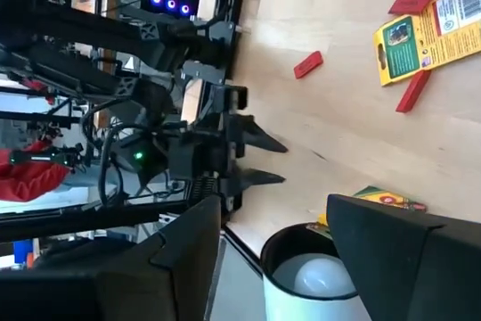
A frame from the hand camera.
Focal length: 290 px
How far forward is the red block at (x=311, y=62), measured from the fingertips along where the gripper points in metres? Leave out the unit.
0.365
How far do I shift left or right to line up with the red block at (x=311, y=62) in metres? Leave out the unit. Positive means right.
0.081
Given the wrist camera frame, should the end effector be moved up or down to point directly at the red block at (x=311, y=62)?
up
